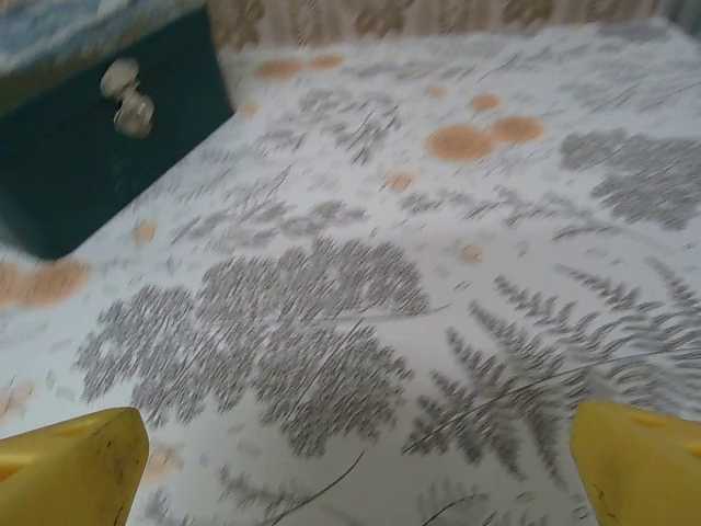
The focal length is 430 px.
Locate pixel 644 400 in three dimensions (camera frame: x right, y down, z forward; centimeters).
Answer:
(10.6, 5.0, 15.5)

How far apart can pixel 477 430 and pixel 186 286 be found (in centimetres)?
14.5

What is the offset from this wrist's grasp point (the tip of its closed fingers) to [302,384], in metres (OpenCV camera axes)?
(-0.021, 0.012, 0.076)

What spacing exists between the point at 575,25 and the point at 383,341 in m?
0.366

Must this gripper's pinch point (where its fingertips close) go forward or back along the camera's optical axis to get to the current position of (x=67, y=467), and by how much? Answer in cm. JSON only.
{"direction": "back", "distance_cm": 2.3}

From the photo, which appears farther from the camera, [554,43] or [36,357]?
[554,43]

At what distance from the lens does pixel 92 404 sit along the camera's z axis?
6.65 inches

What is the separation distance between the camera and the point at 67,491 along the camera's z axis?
0.070 meters

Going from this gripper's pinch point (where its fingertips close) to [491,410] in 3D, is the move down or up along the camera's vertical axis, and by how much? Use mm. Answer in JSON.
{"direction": "down", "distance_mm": 19}

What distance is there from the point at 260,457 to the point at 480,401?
3.26 inches

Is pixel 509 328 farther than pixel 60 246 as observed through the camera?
No

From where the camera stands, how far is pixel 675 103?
283 millimetres

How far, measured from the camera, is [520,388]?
0.161 m

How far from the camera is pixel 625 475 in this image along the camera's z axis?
0.077 m

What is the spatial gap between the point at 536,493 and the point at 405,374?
2.31 inches

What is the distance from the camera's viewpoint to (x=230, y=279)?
0.208 metres

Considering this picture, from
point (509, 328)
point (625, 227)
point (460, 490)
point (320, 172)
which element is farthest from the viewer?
point (320, 172)

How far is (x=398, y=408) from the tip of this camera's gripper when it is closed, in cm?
7.1

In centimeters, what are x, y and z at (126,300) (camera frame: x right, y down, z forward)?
(-10.9, 1.8, 20.3)

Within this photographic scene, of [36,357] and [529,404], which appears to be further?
[36,357]

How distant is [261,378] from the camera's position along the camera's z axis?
0.172 m

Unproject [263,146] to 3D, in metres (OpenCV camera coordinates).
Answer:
(-0.060, -0.077, 0.284)

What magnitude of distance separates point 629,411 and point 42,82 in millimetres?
257

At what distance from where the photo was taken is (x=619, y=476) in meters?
0.079

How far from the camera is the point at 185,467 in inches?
5.93

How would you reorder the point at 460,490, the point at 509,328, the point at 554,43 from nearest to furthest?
the point at 460,490 < the point at 509,328 < the point at 554,43

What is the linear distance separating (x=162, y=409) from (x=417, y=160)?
0.624 feet
